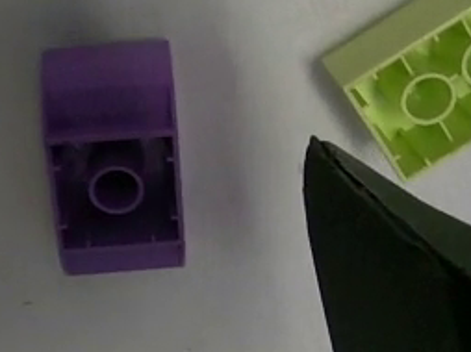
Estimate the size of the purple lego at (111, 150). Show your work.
True span ≈ 5.6 cm
Opposite edges: (103, 45), (121, 269)
Span in pixels = sqrt((121 - 103)^2 + (269 - 45)^2) = 225 px
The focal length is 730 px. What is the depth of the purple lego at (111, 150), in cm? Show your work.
Distance from the camera = focal length * true span / span in pixels = 730 * 5.6 / 225 = 18.2 cm
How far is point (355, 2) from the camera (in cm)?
18.3
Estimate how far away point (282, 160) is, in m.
0.198
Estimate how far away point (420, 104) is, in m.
0.170
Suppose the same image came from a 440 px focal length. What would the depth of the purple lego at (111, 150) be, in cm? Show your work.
Distance from the camera = focal length * true span / span in pixels = 440 * 5.6 / 225 = 11.0 cm
